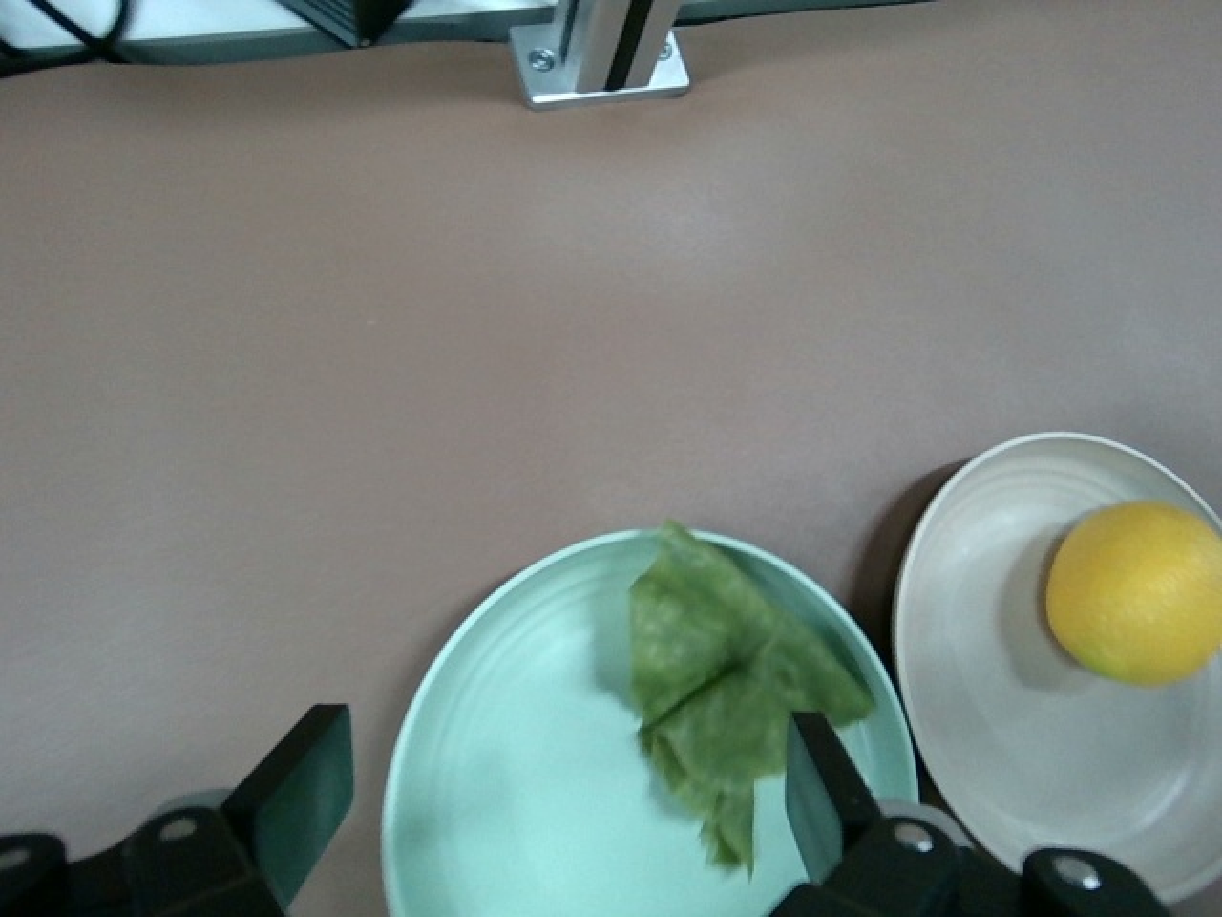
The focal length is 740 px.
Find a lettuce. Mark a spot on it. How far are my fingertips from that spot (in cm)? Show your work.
Where the fingertips would meet: pixel (570, 746), depth ~ 16.4 cm
Lettuce: pixel (737, 679), depth ~ 28.3 cm
Ahead = object depth - fingertip depth = 28.3 - 16.4 = 11.9 cm
Right of the fingertips ~ 5.7 cm
Down from the fingertips ~ 1.9 cm
Straight-line distance = sqrt(ahead**2 + right**2 + down**2) = sqrt(11.9**2 + 5.7**2 + 1.9**2) = 13.3 cm
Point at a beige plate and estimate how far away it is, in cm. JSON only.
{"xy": [984, 640], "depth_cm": 33.4}
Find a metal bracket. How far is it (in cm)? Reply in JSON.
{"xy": [596, 54], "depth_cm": 32.2}
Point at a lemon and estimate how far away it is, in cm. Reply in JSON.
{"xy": [1137, 595], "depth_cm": 30.3}
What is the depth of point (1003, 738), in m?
0.323
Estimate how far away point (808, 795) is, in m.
0.131
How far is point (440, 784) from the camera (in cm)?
25.9
